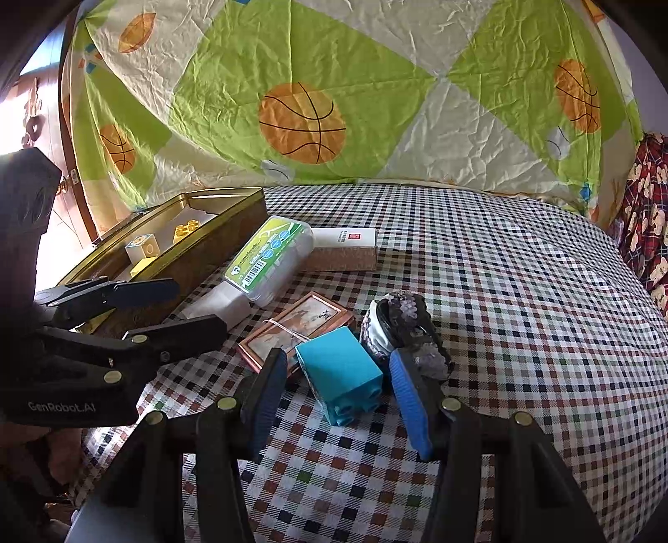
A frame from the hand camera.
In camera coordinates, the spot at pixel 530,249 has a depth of 25.1 cm.
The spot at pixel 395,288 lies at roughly 21.2 cm from the camera.
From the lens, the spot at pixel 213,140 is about 40.9 cm away.
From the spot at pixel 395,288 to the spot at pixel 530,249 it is 20.3 cm.
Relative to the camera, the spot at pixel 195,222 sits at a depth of 25.5 cm.
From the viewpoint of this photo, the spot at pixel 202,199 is 37.3 cm away.
